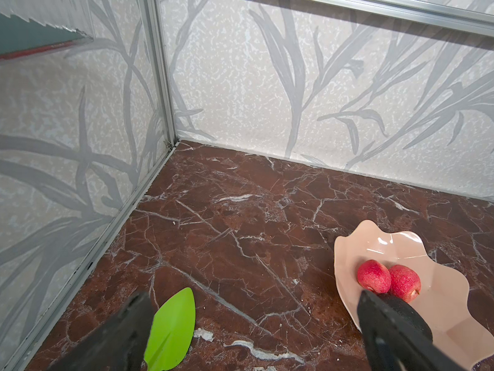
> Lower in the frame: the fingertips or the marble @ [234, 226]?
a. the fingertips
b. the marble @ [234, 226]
a
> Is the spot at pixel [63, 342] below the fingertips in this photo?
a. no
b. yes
b
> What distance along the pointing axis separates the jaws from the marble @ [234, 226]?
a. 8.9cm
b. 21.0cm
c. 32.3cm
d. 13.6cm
c
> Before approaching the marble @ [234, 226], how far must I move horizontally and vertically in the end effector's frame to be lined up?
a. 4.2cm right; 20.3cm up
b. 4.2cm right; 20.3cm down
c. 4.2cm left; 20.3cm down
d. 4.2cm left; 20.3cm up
c
